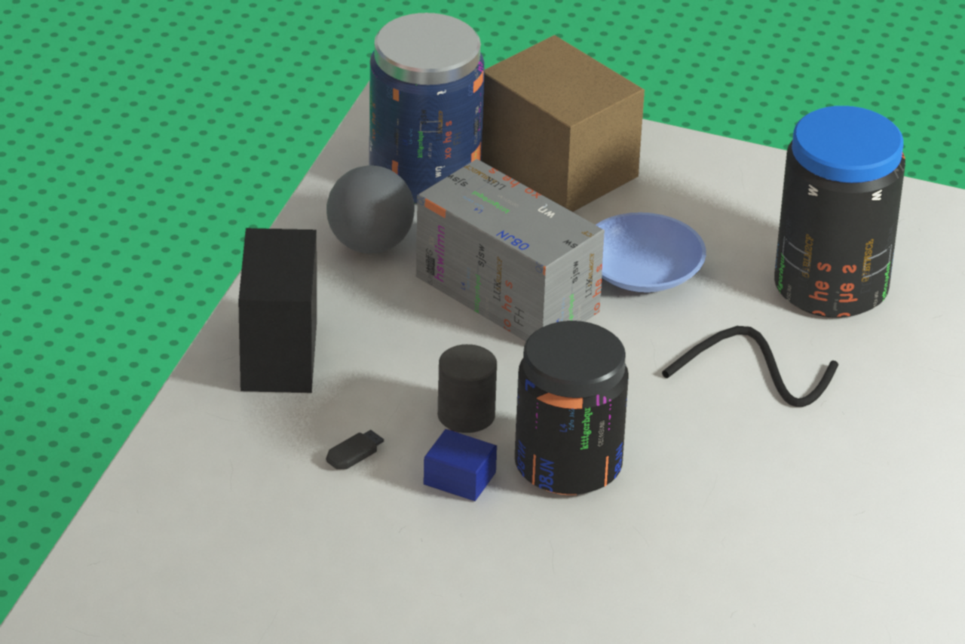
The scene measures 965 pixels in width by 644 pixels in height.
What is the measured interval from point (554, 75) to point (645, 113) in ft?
5.348

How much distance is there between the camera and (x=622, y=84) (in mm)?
2592

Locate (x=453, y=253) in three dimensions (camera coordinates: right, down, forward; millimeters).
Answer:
(-21, -50, 2485)

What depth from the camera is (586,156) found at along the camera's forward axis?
2578 millimetres

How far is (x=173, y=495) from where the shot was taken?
7.645ft

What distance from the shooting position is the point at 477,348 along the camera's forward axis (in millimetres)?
2387

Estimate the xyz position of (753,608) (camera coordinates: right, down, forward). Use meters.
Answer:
(0.182, 0.192, 2.256)

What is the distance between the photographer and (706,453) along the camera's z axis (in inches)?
93.70

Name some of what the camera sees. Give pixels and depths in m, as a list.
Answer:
- bowl (650, 252): 2.557 m
- box (277, 310): 2.373 m

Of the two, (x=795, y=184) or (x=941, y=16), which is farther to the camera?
(x=941, y=16)

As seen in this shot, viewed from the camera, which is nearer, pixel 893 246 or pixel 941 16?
pixel 893 246

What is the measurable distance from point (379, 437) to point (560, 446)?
0.143 meters

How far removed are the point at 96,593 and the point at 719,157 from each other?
683 millimetres

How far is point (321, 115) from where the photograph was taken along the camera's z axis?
4.200m

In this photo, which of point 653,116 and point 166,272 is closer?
point 166,272

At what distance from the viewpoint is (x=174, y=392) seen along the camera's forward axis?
241.7cm

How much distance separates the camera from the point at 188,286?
392.0 centimetres

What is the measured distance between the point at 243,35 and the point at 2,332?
66.8 cm
